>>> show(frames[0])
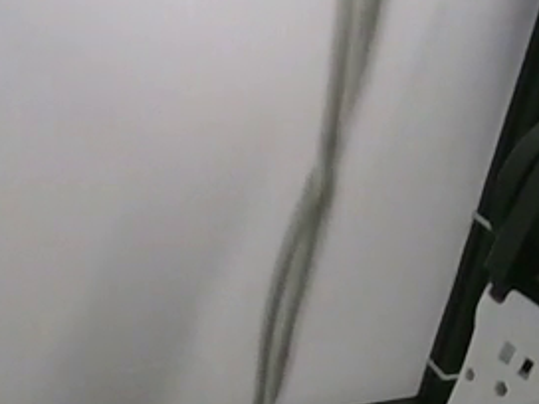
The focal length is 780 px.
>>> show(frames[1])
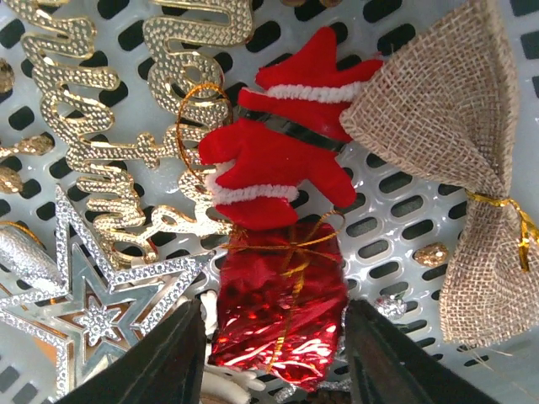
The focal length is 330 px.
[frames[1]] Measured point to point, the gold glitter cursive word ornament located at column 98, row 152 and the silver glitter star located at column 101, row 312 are 6 cm apart.
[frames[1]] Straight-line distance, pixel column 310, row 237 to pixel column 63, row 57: 9 cm.
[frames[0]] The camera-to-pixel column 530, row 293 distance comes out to 31 cm.
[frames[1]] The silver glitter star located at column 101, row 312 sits 11 cm from the camera.
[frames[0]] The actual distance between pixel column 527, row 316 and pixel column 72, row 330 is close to 38 cm.
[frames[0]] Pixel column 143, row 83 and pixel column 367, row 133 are 19 cm apart.
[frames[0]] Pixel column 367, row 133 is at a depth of 63 cm.
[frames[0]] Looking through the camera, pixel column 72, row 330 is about 59 cm away.
